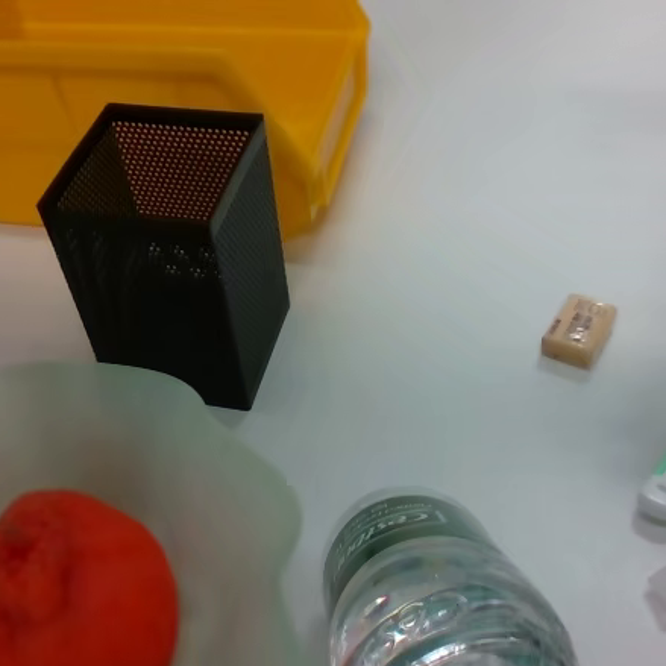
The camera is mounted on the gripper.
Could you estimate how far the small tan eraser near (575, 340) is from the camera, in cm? Approximately 40.5 centimetres.
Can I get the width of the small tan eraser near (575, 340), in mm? Approximately 24 millimetres.
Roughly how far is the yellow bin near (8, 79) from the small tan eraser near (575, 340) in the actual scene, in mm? Approximately 286 millimetres.
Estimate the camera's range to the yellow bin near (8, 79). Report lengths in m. Approximately 0.436 metres.
